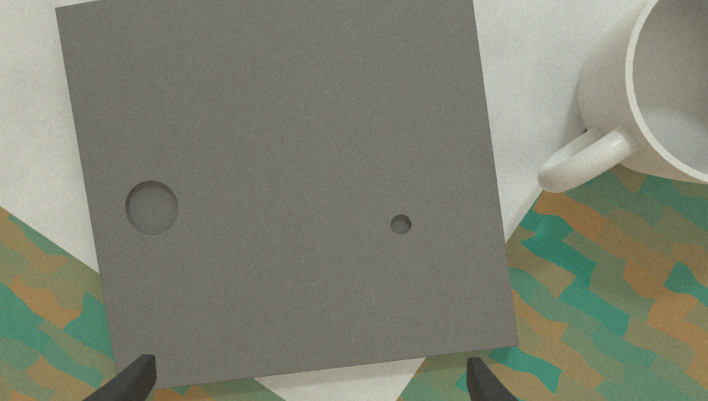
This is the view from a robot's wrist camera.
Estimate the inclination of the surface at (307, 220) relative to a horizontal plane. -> Approximately 0°
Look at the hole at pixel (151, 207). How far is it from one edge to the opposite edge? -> Approximately 0.023 m
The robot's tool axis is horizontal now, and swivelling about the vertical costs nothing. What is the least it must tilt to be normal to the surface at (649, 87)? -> Approximately 90°
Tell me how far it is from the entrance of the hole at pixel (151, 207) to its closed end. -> Approximately 0.004 m
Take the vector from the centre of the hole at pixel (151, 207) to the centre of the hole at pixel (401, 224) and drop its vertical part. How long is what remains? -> Approximately 0.102 m
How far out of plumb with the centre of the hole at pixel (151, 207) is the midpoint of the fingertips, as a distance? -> Approximately 0.087 m
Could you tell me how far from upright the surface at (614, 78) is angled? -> Approximately 1°
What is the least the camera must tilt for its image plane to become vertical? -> Approximately 84°
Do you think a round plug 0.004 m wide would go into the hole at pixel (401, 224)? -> Yes
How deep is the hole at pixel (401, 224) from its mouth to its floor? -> Approximately 0.004 m
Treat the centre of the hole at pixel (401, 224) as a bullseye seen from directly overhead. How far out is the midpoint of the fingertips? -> Approximately 0.022 m
